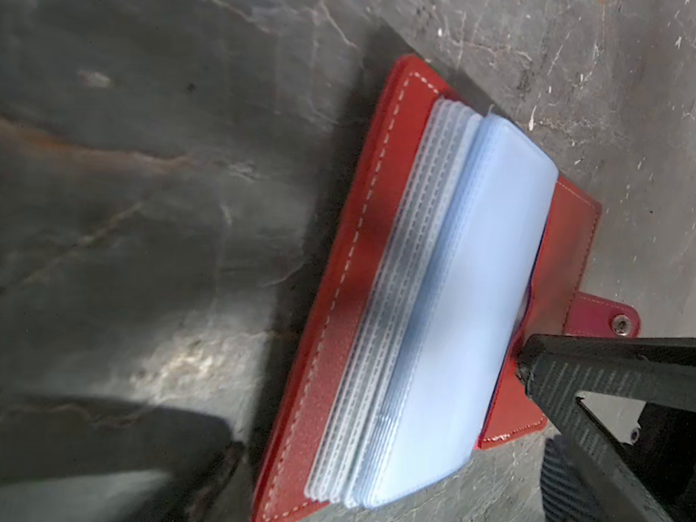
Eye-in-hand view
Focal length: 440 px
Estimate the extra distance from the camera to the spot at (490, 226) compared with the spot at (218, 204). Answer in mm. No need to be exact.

32 mm

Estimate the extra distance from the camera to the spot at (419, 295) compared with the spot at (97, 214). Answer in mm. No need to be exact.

37 mm

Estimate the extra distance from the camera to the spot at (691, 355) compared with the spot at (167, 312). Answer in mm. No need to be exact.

73 mm

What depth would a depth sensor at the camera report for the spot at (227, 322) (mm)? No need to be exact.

92 mm

